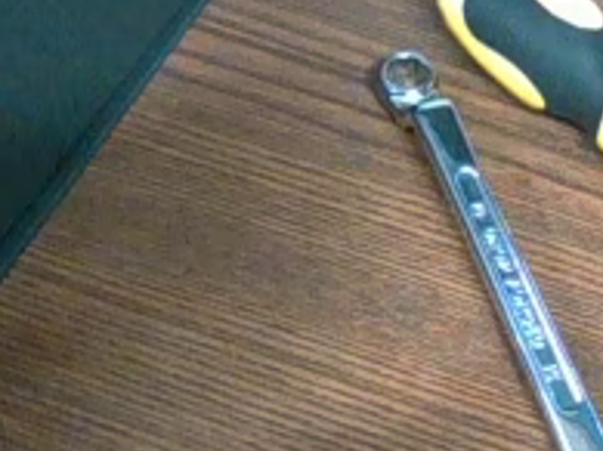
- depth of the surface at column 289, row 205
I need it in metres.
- 0.254 m
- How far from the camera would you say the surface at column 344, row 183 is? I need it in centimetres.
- 25.8 cm
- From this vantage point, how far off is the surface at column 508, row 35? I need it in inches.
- 10.1 in
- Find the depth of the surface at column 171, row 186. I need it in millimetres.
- 260 mm
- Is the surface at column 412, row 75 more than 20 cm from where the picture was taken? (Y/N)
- Y
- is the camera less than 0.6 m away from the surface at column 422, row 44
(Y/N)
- Y
